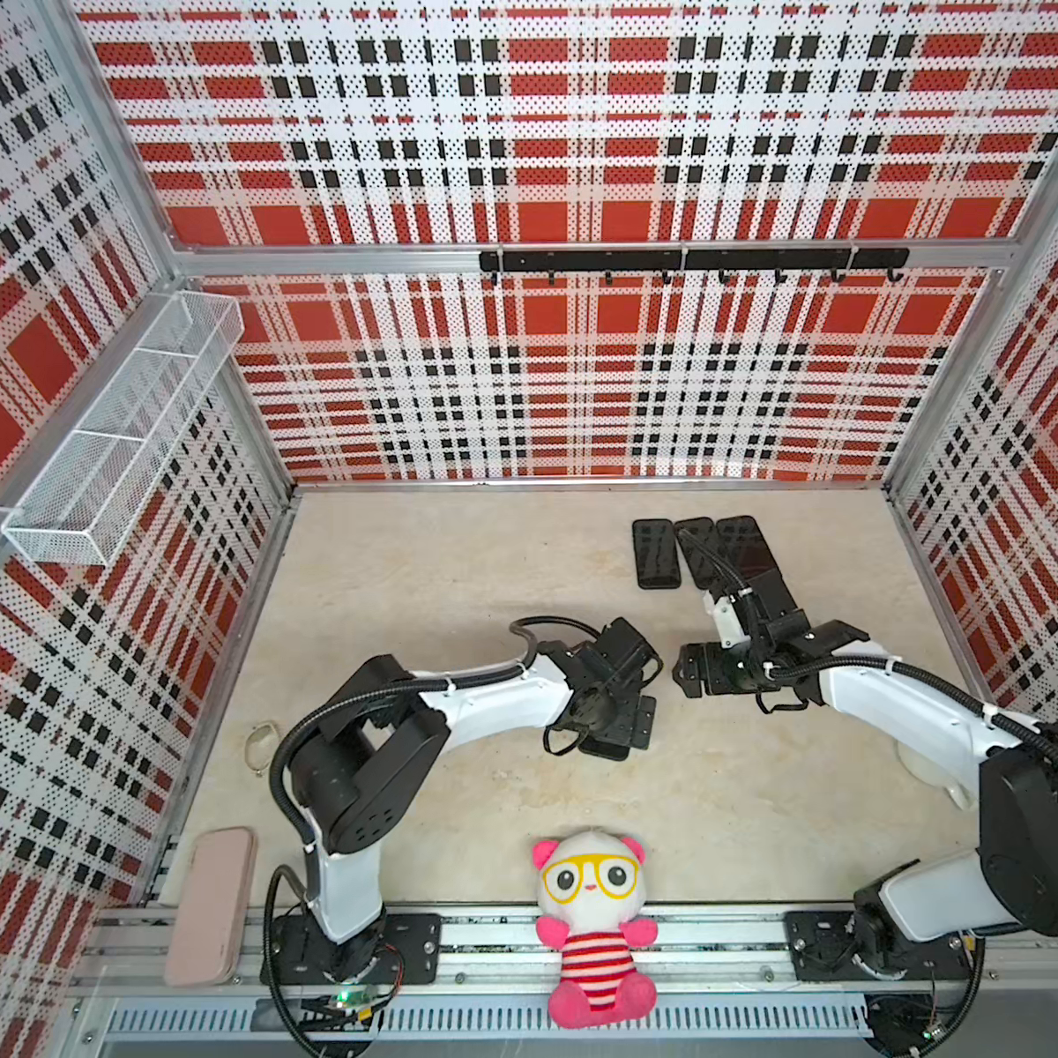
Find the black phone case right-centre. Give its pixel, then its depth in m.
(704, 547), 1.121 m
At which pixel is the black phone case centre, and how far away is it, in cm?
(655, 540), 113.1 cm
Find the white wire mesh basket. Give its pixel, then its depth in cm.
(79, 509), 69.3 cm
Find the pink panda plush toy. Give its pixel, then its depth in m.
(592, 882), 0.722 m
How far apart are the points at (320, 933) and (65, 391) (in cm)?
65.6
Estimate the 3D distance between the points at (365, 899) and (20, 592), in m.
0.479
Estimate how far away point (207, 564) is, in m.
1.030
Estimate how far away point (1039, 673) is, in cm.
90.7
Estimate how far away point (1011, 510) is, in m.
0.958
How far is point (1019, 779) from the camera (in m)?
0.436
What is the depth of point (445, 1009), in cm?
71.4
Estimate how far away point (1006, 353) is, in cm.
96.8
